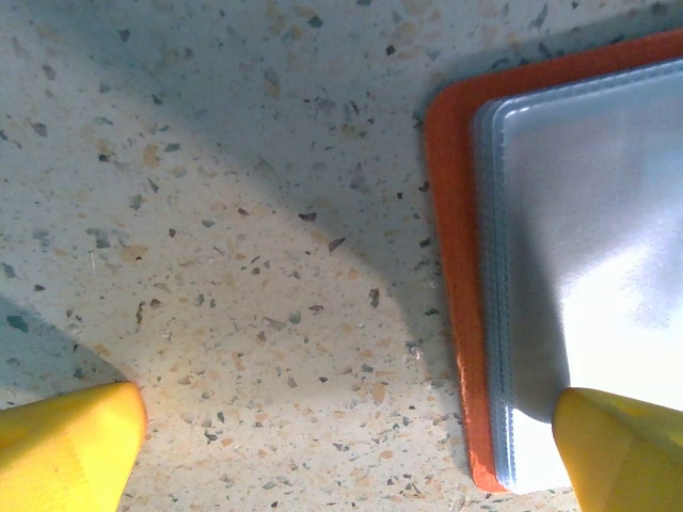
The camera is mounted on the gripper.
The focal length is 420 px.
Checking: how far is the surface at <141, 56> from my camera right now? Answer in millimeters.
67 millimeters
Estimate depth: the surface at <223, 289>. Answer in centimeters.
8.3 centimeters
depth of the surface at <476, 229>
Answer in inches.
3.1 inches
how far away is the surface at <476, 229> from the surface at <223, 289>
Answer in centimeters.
5.1 centimeters
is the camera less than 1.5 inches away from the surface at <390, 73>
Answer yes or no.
no
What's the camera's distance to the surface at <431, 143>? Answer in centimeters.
7.4 centimeters
